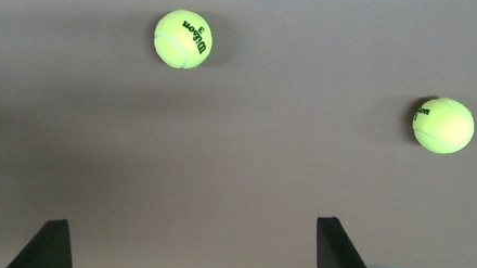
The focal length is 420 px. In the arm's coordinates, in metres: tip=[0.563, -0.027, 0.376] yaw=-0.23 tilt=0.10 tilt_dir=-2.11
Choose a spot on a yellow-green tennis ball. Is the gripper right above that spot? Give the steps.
Yellow-green tennis ball: pixel (181, 34)
Where the gripper would land: (218, 58)
Offset right in the picture: about -0.039 m
Offset up in the picture: about 0.039 m
Picture right, in the arm's axes = (cos(yaw), sin(yaw)) = (cos(-0.23), sin(-0.23)) = (0.974, -0.228)
Picture up, in the arm's axes = (-sin(yaw), cos(yaw)) = (0.228, 0.974)
Move = offset right * picture right + offset up * picture up = -0.039 * (0.974, -0.228) + 0.039 * (0.228, 0.974) = (-0.029, 0.047) m
Target = tip + move = (0.563, -0.027) + (-0.029, 0.047) = (0.534, 0.020) m
Length of the move = sqrt((-0.029)^2 + 0.047^2) = 0.055 m
Lined up (within 0.02 m)? 0.055 >= 0.02, so no
